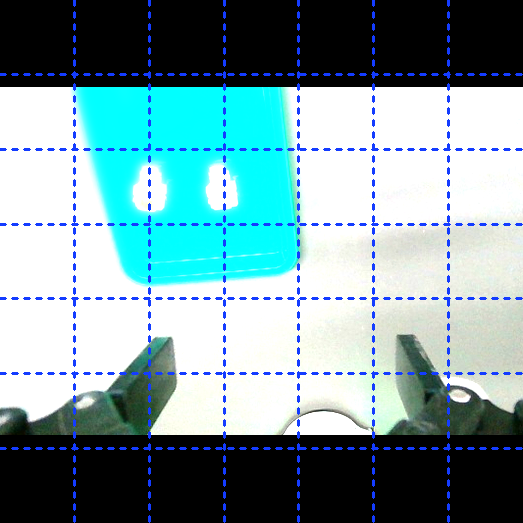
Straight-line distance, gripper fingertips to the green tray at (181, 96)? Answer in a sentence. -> The gap between the jaw tips and the green tray at (181, 96) is about 449 millimeters.
